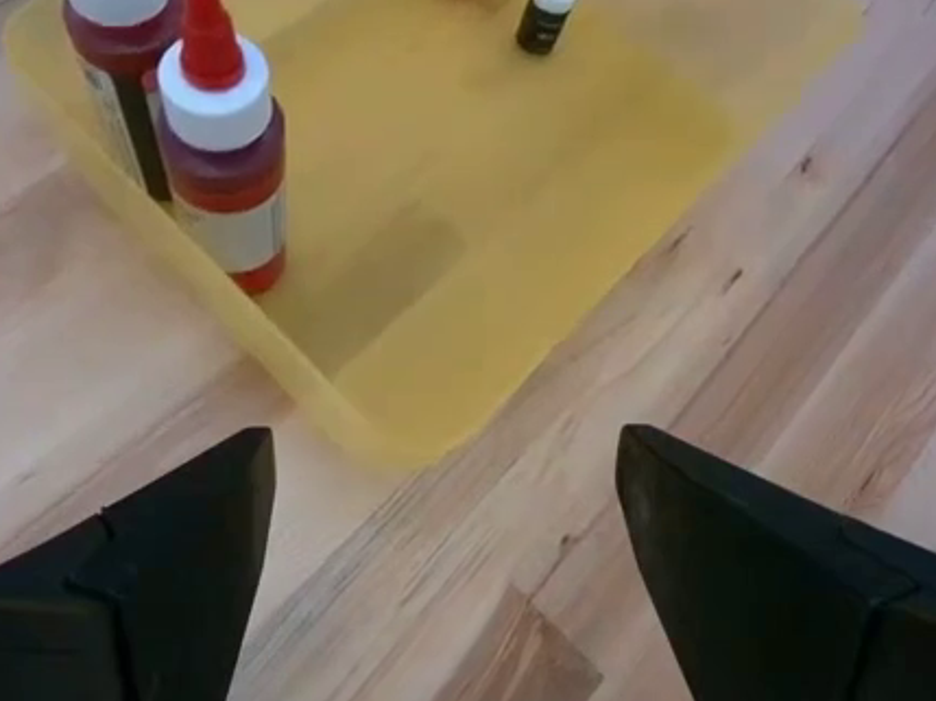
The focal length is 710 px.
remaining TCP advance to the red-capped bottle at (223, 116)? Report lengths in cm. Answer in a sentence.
In the pointing direction, the distance still to close between the jaws and the red-capped bottle at (223, 116) is 7.7 centimetres.

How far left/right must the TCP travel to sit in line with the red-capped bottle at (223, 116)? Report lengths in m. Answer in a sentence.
Laterally, the red-capped bottle at (223, 116) lies away from the gripper tips by 0.049 metres left.

